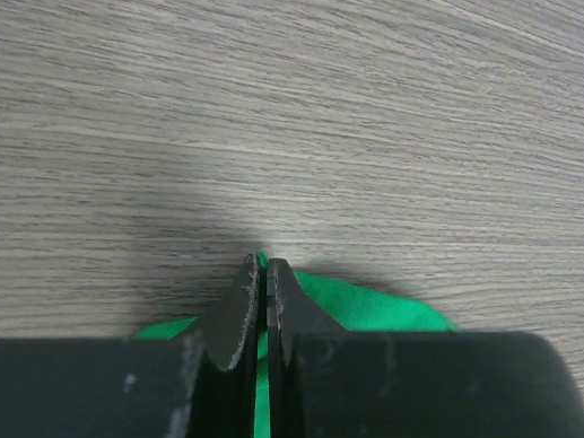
the spot at column 540, row 28 depth estimate: 0.201m
the spot at column 110, row 62 depth estimate: 0.127m
the spot at column 432, row 295 depth estimate: 0.189m
the spot at column 310, row 255 depth estimate: 0.162m
